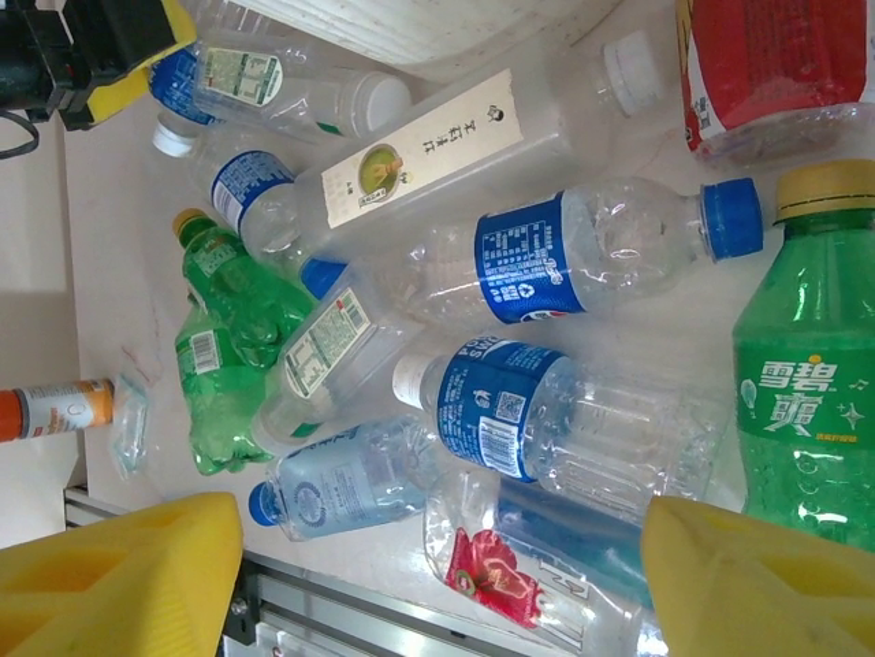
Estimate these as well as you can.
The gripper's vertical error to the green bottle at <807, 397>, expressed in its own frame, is 0.023 m down.
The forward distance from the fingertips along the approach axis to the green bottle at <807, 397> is 0.074 m.
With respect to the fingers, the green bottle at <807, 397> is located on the right.
